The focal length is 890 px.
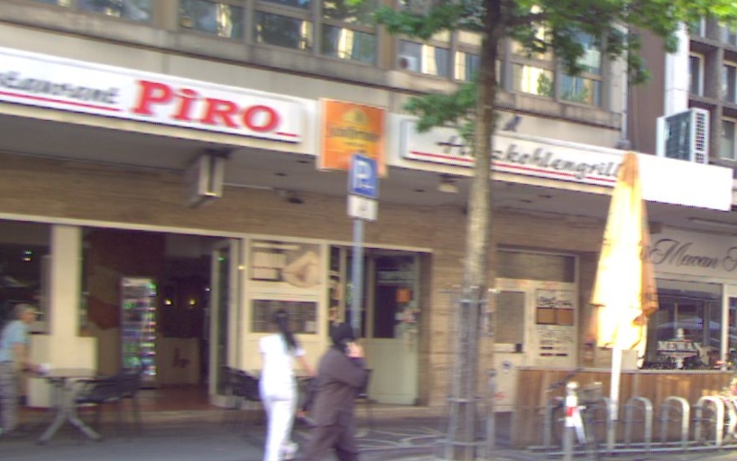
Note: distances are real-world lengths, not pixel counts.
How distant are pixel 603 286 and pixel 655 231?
5.75m

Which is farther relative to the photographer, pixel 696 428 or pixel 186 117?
pixel 696 428

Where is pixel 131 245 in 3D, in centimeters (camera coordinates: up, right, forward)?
(-34, -438, 1803)

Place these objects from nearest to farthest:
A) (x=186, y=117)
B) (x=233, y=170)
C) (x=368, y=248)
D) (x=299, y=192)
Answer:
(x=186, y=117)
(x=233, y=170)
(x=299, y=192)
(x=368, y=248)

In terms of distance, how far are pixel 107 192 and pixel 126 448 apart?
3614 mm

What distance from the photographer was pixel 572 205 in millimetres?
14367

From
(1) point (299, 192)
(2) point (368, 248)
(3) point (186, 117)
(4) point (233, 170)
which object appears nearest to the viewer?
(3) point (186, 117)

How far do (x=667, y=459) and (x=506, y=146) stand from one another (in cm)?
423

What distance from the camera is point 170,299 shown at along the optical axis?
26.8 metres

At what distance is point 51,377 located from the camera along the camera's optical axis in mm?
10846

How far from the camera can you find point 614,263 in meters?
10.3

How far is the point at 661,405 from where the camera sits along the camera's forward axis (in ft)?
36.8

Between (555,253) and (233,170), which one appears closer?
(233,170)

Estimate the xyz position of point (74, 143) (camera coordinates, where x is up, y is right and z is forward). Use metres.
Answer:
(0.93, -3.37, 11.49)

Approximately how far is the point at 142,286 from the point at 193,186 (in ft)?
22.3

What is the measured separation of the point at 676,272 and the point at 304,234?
6.92m

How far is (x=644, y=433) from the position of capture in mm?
11173

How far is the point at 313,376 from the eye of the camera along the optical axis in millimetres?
7625

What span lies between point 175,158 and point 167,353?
7.17 m

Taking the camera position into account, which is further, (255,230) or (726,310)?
(726,310)

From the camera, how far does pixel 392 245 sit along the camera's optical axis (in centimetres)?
1419

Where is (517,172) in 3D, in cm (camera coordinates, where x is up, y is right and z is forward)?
(72, 192, 1143)

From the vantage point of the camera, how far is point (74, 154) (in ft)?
40.0
